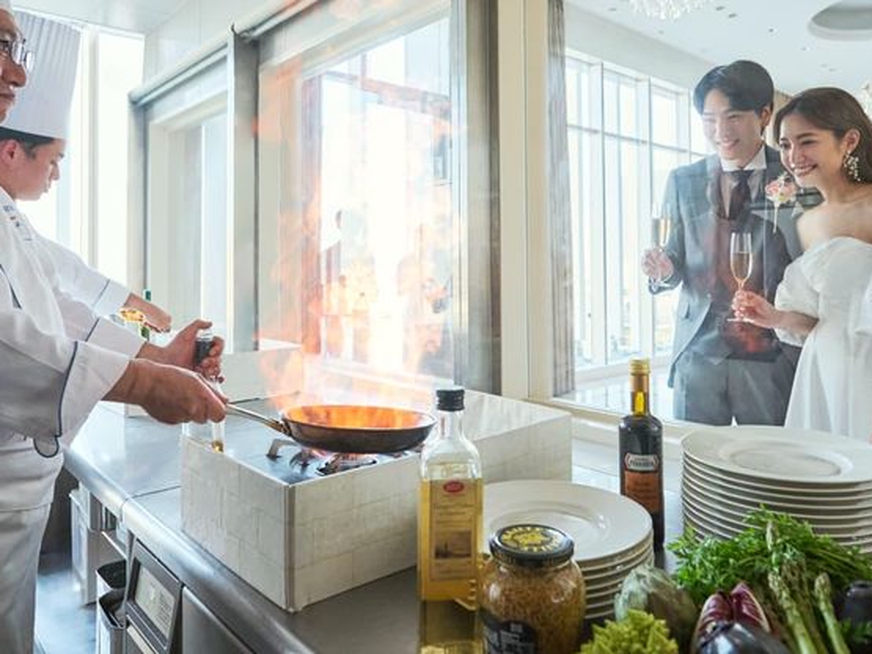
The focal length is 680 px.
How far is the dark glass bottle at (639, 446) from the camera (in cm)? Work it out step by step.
Edge pixels: (649, 368), (654, 549)
Actual span: about 27.6 cm
Span in pixels = sqrt((654 - 649)^2 + (549 - 368)^2) = 181 px
Depth = focal length * actual span / span in pixels = 680 * 27.6 / 181 = 103.7 cm
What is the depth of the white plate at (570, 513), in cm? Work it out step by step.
Edge pixels: (485, 504), (652, 538)
Actual span: about 23.7 cm
Span in pixels = sqrt((652 - 485)^2 + (538 - 504)^2) = 170 px
Depth = focal length * actual span / span in pixels = 680 * 23.7 / 170 = 94.8 cm
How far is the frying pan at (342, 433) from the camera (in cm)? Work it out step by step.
Edge pixels: (229, 413), (433, 420)
Actual span: about 31.9 cm
Span in pixels = sqrt((433 - 229)^2 + (420 - 413)^2) = 204 px
Depth = focal length * actual span / span in pixels = 680 * 31.9 / 204 = 106.3 cm
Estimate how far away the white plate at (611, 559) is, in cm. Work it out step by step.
Edge pixels: (576, 563), (654, 552)
Actual span: about 9.3 cm
Span in pixels = sqrt((654 - 576)^2 + (563 - 552)^2) = 79 px
Depth = focal length * actual span / span in pixels = 680 * 9.3 / 79 = 80.1 cm
